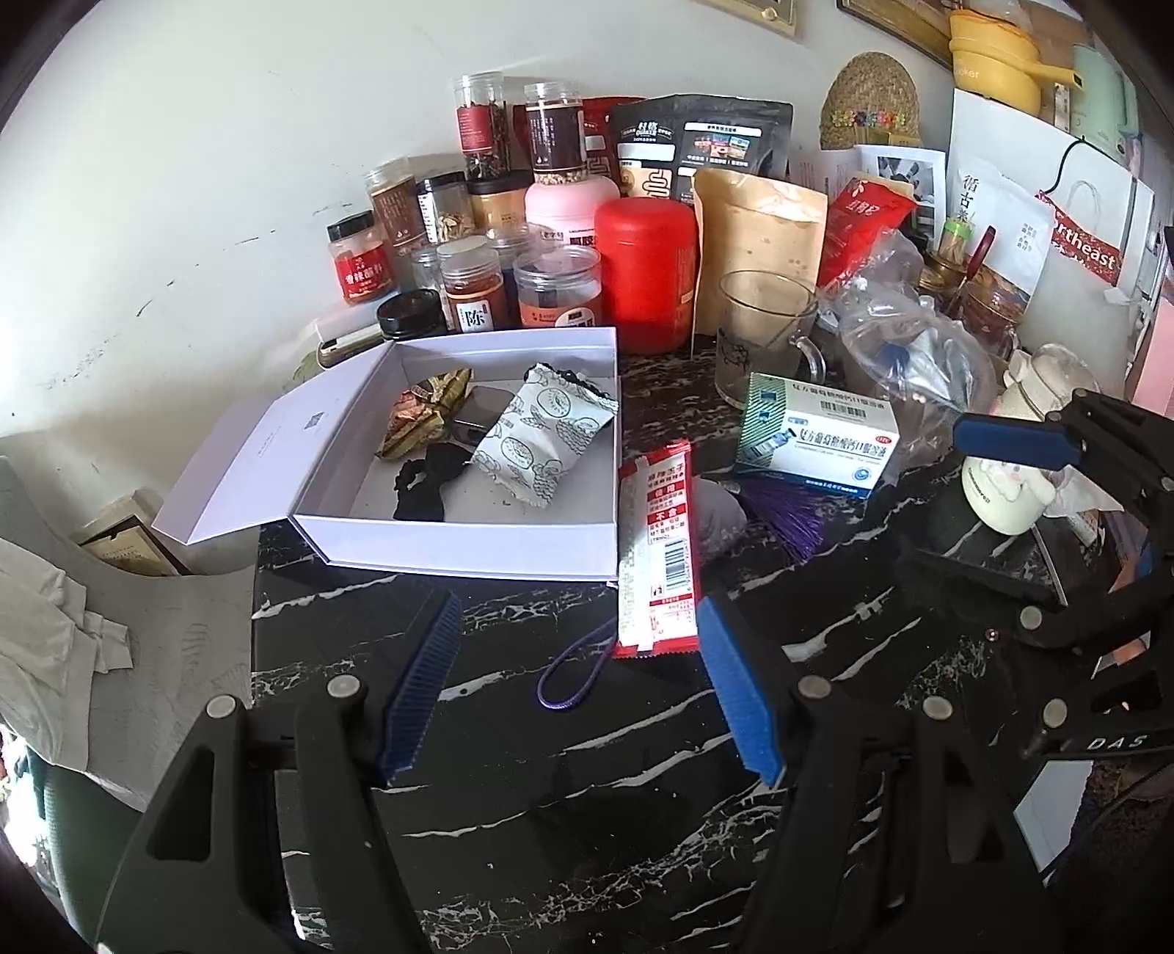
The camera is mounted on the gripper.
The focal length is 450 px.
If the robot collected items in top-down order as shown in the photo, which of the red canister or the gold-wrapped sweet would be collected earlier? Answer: The red canister.
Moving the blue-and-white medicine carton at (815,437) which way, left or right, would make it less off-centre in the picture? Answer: Left.
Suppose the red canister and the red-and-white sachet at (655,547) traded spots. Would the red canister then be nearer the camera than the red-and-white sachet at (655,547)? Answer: Yes.
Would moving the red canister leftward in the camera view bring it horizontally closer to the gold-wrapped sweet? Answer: Yes.
